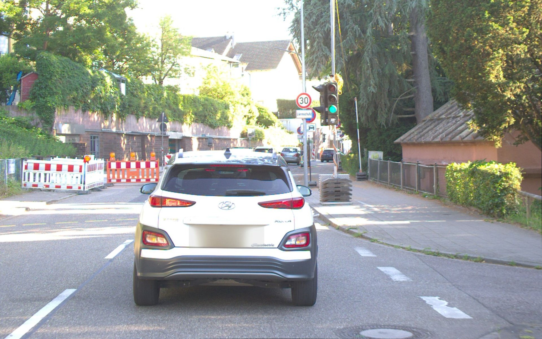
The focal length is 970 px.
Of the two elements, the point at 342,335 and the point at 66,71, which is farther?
the point at 66,71

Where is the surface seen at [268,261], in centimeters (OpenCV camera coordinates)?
(0, 85, 869)

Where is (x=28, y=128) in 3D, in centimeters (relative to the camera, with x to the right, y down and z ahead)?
(-1203, -188, 4838)

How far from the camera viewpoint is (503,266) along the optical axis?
1415cm

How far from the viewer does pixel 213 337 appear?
8.19m

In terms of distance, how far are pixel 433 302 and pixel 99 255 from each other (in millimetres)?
5925

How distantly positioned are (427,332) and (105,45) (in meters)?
53.6

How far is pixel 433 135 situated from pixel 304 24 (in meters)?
8.45

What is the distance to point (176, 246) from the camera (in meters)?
8.71

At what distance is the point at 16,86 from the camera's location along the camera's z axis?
52.6m

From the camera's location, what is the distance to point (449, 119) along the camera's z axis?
33997mm

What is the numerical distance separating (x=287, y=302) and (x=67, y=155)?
30.3 metres

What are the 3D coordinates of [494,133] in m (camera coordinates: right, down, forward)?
(5.27, -0.76, 22.59)

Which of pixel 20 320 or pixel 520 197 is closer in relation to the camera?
pixel 20 320

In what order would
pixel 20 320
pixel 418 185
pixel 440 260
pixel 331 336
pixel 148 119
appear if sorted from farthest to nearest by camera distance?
pixel 148 119 → pixel 418 185 → pixel 440 260 → pixel 20 320 → pixel 331 336

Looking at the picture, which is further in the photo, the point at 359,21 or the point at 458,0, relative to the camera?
the point at 359,21

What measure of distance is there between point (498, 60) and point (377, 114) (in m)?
21.0

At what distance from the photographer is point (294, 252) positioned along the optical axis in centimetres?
875

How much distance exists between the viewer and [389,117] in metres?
39.1

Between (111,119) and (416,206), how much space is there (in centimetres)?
3682

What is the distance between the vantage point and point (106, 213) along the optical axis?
77.0 feet

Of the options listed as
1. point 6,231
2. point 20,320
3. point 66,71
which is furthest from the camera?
point 66,71

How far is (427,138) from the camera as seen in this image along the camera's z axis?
33.9 m
